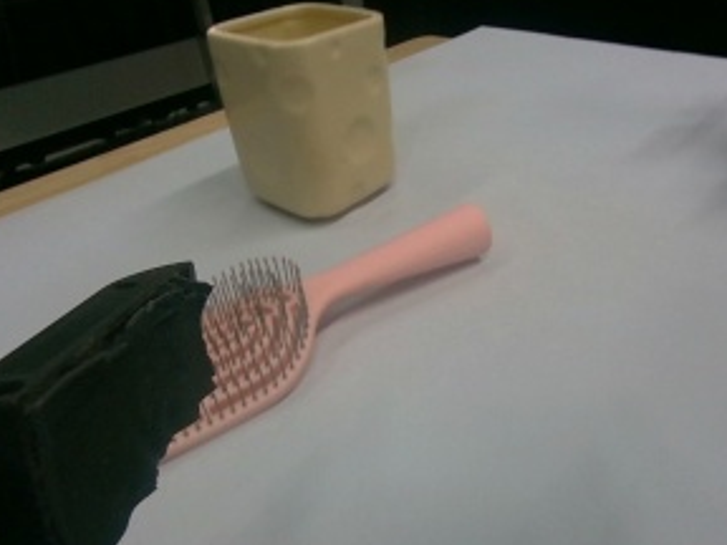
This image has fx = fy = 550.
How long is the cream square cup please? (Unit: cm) 14.2 centimetres
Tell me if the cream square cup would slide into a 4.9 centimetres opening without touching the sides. no
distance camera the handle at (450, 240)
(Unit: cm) 28.6 centimetres
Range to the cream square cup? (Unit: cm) 28.4 centimetres
